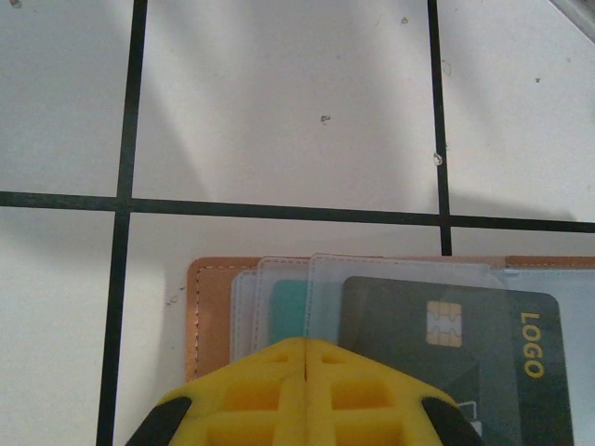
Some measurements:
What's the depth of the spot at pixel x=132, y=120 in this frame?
Close to 10.5 cm.

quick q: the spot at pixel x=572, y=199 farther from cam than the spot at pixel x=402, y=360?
yep

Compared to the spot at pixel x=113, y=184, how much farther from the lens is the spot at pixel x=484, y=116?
By about 3.1 cm.

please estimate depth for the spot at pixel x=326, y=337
Approximately 10.2 cm.

